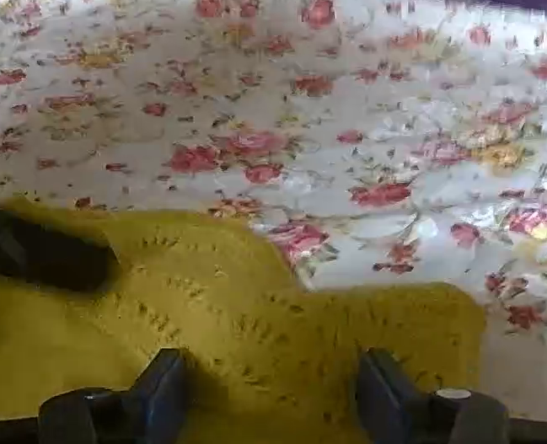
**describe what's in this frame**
A mustard-yellow cloth with a pattern of small holes lies on white floral fabric, with dark gripper fingers at the bottom and a blurry dark object at the left edge.

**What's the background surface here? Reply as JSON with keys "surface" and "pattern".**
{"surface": "white fabric", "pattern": "red, pink and yellow flowers"}

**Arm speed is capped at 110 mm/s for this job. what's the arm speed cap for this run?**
The arm speed cap is 110 mm/s.

**The point at (158, 27) and the floral bedspread at (438, 110): which one is nearer to the camera?**
the floral bedspread at (438, 110)

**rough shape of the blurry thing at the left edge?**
elongated with a blunt end

